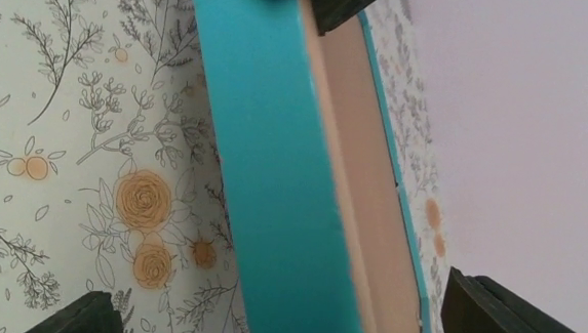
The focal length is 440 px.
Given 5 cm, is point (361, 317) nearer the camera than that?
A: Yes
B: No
B: No

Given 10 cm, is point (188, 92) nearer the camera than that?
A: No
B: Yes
A: No

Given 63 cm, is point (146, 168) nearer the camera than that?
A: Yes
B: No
A: Yes

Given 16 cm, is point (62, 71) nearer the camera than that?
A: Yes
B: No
B: No

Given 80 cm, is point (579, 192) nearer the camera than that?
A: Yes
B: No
A: Yes

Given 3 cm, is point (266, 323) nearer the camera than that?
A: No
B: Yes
A: No

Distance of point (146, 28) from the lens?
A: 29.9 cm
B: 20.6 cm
A: 29.9 cm

